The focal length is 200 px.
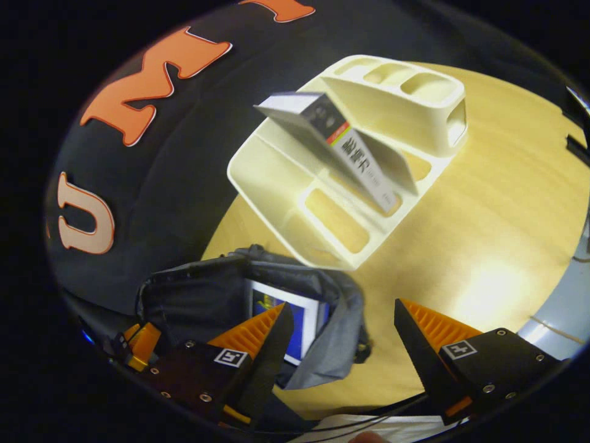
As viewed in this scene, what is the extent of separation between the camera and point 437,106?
0.14 m

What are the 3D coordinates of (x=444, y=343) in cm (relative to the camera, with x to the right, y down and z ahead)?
(7.0, 7.1, 5.8)

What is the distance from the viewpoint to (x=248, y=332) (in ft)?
0.33

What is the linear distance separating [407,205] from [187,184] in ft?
1.94

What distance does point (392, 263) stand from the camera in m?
0.27

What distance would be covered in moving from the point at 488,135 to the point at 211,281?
1.878 ft

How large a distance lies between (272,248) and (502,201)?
1.583ft

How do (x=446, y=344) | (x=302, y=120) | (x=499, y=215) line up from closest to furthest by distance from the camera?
(x=446, y=344)
(x=302, y=120)
(x=499, y=215)

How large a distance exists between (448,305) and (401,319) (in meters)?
0.17

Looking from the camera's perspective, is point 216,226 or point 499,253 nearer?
point 499,253

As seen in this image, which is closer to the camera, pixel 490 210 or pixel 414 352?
pixel 414 352

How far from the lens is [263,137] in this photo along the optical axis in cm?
30.4

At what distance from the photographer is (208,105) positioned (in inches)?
16.09

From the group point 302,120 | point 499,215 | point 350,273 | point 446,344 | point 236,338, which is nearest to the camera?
point 446,344

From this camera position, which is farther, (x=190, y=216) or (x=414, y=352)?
(x=190, y=216)

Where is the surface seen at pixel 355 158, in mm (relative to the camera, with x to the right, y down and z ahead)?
(55, -69, 172)

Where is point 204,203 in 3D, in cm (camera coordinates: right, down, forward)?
(-31.6, -6.8, 62.7)

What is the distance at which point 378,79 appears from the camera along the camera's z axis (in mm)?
204

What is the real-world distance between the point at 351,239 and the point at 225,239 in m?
0.48

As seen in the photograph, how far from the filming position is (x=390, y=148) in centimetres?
17.3

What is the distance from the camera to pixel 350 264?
0.31 meters

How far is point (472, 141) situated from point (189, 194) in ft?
2.43

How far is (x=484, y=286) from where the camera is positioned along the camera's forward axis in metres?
0.16
